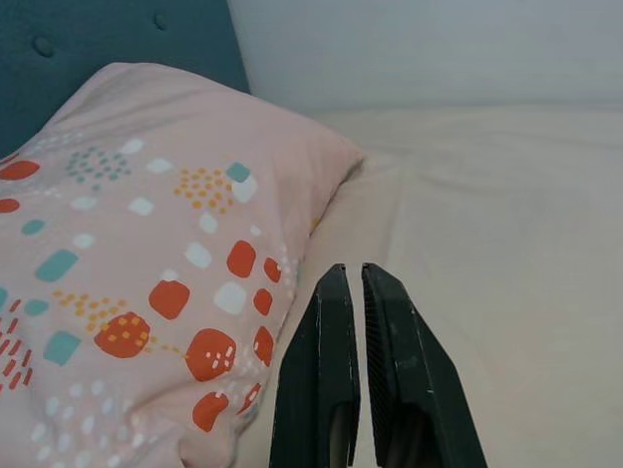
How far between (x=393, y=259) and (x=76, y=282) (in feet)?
0.973

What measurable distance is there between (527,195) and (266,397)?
0.391 metres

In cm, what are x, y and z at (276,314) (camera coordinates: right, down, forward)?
(-3.2, 7.4, 37.0)

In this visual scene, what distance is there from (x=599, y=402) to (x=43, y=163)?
1.593 feet

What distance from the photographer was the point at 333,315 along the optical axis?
8.4 centimetres

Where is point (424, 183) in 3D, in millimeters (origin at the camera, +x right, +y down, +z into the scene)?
(156, -70, 554)

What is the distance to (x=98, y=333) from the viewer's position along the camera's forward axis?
0.257m

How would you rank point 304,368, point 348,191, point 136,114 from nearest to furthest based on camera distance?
point 304,368 < point 136,114 < point 348,191

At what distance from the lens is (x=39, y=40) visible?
485 mm

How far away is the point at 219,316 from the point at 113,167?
175 millimetres

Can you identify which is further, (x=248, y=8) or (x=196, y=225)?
(x=248, y=8)

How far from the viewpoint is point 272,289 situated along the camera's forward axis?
0.371 meters

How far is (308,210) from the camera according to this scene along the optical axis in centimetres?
49.2

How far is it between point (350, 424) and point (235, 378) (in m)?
0.249

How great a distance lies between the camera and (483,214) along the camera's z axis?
1.569ft

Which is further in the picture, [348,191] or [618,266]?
[348,191]

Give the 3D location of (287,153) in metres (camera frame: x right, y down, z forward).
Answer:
(-0.029, -0.098, 0.487)

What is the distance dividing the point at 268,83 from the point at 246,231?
0.601 meters

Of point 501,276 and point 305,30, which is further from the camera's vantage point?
point 305,30

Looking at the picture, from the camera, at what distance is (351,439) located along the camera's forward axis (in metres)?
0.073

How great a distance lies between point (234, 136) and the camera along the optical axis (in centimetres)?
45.2

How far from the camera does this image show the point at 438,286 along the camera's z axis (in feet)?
1.294

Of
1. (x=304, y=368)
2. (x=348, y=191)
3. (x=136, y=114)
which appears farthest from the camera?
(x=348, y=191)
